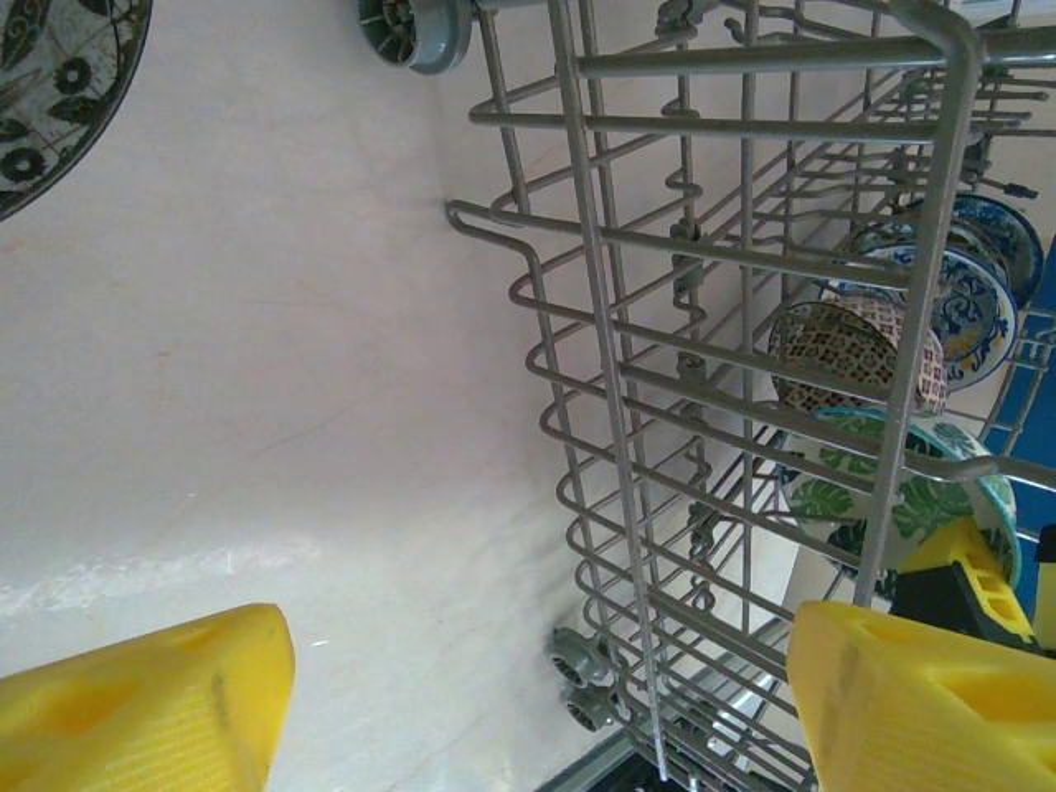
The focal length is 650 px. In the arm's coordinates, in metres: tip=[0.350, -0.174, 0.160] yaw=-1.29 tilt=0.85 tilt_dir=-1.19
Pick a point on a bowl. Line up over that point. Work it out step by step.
Bowl: pixel (848, 334)
Where the gripper would land: (164, 403)
Error right in the picture ≈ 0.313 m
Error up in the picture ≈ -0.034 m (measured in the arm's xy plane; from this camera angle, the point appears above the landing spot)
Picture right, in the arm's axes = (cos(yaw), sin(yaw)) = (cos(-1.29), sin(-1.29)) = (0.277, -0.961)
Picture up, in the arm's axes = (-sin(yaw), cos(yaw)) = (0.961, 0.277)
Move = error right × picture right + error up × picture up = 0.313 × (0.277, -0.961) + (-0.034) × (0.961, 0.277) = (0.054, -0.310) m
New position = tip + move = (0.350, -0.174) + (0.054, -0.310) = (0.404, -0.484) m
Length of the move = √(0.054² + (-0.310)²) = 0.315 m
Lined up to begin with (within 0.02 m)? 0.315 ≥ 0.02, so no
